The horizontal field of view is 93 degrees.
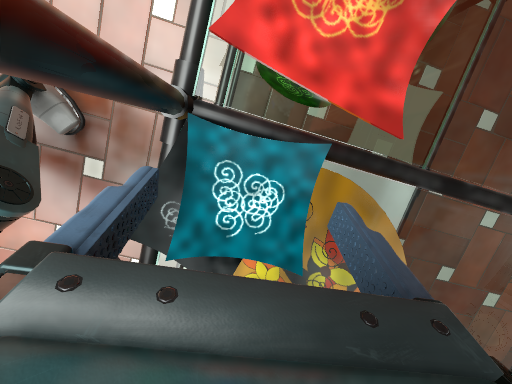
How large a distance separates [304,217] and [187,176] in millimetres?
91

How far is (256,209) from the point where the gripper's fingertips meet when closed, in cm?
3.1

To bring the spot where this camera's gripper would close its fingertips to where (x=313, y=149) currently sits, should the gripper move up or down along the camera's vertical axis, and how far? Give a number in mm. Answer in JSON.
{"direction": "up", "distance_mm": 35}

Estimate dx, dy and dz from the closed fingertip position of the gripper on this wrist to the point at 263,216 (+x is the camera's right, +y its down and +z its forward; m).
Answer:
(0.010, 0.014, 0.031)

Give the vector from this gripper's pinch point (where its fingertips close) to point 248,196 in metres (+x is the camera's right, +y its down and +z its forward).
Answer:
(-0.001, -0.001, 0.027)

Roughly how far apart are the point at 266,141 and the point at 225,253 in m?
0.087

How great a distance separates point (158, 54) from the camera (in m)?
0.701

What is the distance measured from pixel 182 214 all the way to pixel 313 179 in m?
0.098

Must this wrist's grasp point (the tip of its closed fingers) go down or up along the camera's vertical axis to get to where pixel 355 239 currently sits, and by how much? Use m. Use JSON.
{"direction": "down", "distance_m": 0.020}

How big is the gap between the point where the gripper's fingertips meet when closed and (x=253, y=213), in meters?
0.031

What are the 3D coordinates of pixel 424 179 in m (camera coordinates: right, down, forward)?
(0.144, -0.011, 0.206)

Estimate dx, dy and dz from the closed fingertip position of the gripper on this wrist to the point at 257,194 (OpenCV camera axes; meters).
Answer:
(0.005, -0.003, 0.028)

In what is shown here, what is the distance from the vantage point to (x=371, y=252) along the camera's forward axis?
4.46 inches

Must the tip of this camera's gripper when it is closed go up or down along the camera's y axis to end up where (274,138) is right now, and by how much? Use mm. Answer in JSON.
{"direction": "up", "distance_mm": 47}

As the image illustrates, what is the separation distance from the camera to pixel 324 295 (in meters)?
0.065

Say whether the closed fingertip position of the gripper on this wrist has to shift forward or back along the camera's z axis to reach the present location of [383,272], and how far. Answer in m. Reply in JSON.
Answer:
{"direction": "back", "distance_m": 0.050}

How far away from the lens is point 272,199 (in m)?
0.182

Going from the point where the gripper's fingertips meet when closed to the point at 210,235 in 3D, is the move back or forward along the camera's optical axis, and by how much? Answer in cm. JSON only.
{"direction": "forward", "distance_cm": 2.5}

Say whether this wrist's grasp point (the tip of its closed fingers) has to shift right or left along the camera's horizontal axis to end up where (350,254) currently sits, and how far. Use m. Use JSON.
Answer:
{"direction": "right", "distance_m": 0.055}

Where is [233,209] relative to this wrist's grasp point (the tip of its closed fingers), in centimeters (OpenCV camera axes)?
(-1.3, 0.8, 2.6)
